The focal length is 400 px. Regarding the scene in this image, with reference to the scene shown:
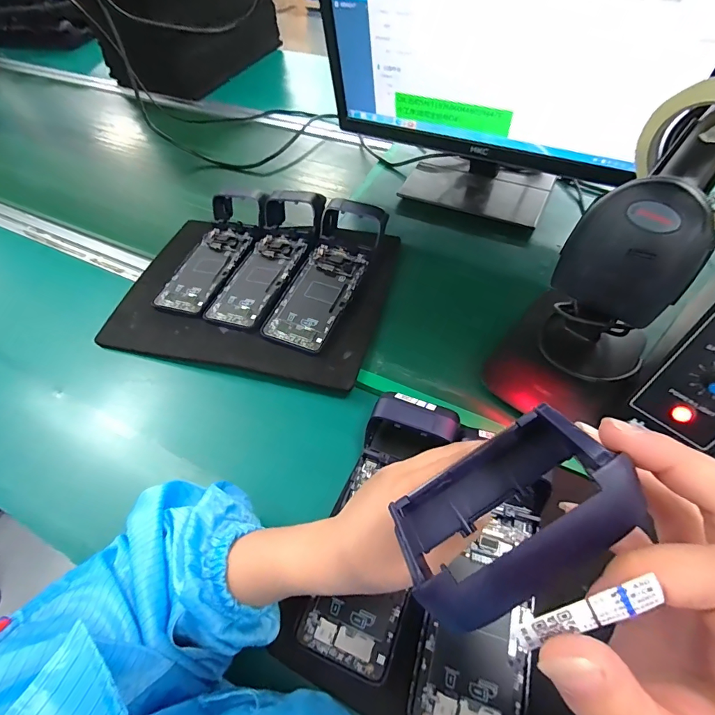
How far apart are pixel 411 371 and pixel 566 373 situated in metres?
0.159

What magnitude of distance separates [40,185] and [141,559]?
1.450 m

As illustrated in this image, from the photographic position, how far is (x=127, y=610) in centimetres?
24.9

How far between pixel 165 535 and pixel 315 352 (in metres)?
0.229

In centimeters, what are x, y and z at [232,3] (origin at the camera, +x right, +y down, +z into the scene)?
(-29.6, -83.7, 94.6)

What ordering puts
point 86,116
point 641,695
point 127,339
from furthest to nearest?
point 86,116, point 127,339, point 641,695

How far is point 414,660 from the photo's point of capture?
30.6cm

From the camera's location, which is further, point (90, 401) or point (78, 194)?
point (78, 194)

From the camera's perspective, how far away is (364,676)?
0.299 metres

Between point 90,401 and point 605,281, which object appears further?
point 90,401

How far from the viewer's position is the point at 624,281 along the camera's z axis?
241 millimetres

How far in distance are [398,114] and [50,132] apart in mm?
1203

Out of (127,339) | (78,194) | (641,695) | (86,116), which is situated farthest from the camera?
(78,194)

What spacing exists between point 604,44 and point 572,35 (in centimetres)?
3.2

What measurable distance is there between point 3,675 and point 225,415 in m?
1.288

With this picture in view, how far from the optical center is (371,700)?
30.6cm

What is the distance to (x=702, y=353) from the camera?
0.983 ft

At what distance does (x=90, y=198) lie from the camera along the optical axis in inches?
54.35

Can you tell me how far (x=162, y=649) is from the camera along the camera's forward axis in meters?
0.241

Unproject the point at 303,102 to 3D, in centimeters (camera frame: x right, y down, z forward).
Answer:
(-15.8, -74.5, 116.8)

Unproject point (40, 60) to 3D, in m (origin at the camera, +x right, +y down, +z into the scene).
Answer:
(-0.914, -0.856, 1.151)

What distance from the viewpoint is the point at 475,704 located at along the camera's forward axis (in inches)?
11.17

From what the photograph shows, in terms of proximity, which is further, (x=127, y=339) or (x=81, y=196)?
(x=81, y=196)
